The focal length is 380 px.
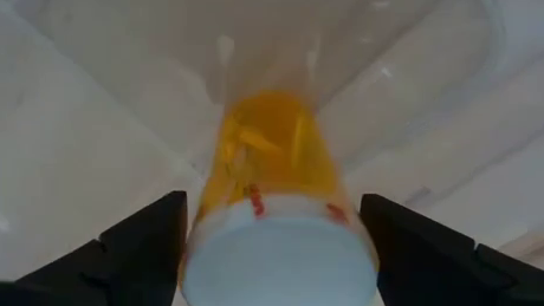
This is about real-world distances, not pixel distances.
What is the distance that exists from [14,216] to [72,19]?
0.099 m

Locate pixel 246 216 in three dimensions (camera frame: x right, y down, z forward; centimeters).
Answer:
(-0.5, 1.3, 7.7)

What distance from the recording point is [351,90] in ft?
0.453

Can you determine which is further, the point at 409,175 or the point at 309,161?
the point at 409,175

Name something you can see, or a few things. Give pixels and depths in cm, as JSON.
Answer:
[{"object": "medicine bottle", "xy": [276, 228], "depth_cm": 7.7}]

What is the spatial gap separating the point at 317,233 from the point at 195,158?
84 mm

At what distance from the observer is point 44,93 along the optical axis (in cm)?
13.4

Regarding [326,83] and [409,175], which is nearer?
[326,83]

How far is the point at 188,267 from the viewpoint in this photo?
80 mm

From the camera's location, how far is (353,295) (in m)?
0.087

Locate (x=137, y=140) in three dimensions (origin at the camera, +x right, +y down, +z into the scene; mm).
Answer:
(-52, -5, 146)

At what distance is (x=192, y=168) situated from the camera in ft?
0.505

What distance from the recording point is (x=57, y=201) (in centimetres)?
16.0

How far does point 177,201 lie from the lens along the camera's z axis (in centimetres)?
9.7

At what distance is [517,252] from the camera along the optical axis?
0.610ft

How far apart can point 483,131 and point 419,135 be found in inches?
0.94

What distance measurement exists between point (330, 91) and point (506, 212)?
0.100m

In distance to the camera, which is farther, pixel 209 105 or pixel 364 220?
pixel 209 105
